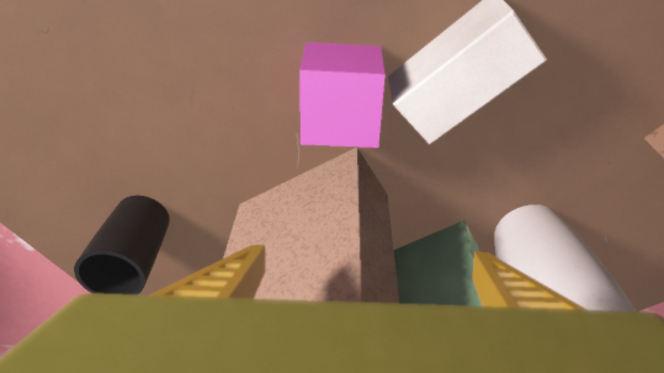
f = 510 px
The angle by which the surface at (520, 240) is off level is 82°.
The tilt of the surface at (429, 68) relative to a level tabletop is 89°.
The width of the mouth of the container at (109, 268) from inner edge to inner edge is 2.6 cm.
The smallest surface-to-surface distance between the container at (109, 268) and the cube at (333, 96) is 9.1 cm.
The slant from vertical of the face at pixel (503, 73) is 90°.
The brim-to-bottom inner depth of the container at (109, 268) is 4.1 cm.
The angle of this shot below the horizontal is 56°.
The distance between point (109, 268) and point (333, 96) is 14.1 cm.
